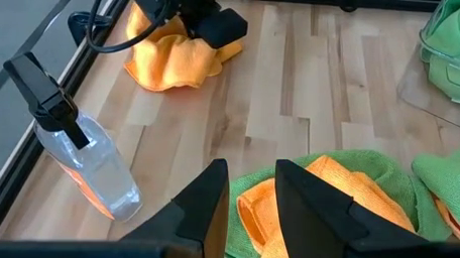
Prompt: Which way, up or down in the wrist camera picture, should the jaws move so they point straight at the green towel @ (393,177)? Answer in a sentence.
Response: To be aimed dead at the green towel @ (393,177), I should move in my camera view down.

Prompt: Identify whether the green towel @ (393,177) is left or right of the gripper in the image. Answer in a sentence.
Response: To line up with the green towel @ (393,177), the gripper must shift right.

Prompt: how far away is the green towel @ (393,177) from the camera in this shot
Round it. Answer in a sentence.
Response: Along the camera's viewing axis, the green towel @ (393,177) is 14 in out.

